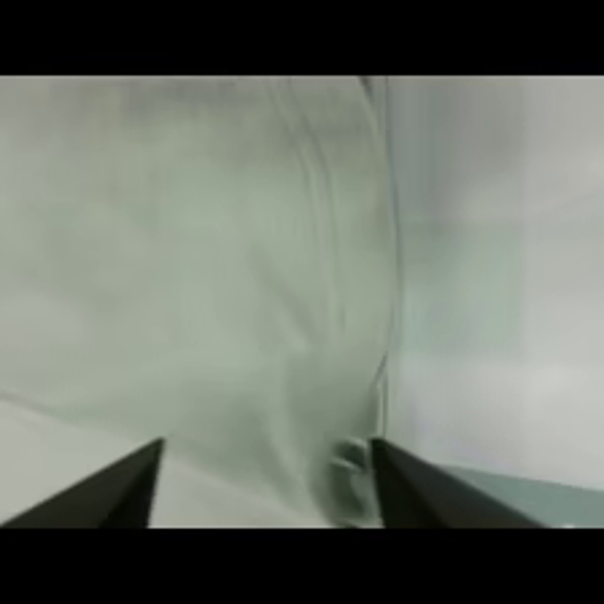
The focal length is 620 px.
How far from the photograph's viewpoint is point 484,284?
0.177 meters

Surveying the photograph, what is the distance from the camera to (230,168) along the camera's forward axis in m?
0.196

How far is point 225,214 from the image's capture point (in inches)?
8.10

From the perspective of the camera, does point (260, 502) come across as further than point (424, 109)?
Yes

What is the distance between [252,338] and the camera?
227 millimetres

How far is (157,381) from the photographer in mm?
263

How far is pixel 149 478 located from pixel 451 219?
0.113 metres

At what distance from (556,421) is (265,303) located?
0.328 ft

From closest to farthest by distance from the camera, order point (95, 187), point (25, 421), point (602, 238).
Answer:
point (602, 238) < point (95, 187) < point (25, 421)

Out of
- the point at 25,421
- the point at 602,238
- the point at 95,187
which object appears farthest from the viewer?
the point at 25,421

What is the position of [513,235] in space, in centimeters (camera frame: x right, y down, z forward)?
(6.8, -2.7, 16.6)

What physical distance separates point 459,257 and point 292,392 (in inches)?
3.25

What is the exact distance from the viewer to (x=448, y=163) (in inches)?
6.50

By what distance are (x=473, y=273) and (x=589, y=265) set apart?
2.9cm

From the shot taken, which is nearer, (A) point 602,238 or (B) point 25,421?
(A) point 602,238

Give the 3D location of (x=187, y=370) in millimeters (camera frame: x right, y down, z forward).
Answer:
(-30, 14, 251)

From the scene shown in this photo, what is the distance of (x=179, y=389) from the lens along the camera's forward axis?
0.259 metres

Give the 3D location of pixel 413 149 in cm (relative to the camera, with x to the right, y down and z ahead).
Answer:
(4.1, -5.0, 16.7)

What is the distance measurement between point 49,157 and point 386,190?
0.128m

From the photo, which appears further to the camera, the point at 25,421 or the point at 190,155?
the point at 25,421

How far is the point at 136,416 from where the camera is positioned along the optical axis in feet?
0.926

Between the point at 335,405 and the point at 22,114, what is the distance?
0.155 m

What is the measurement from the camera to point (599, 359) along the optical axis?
0.173m
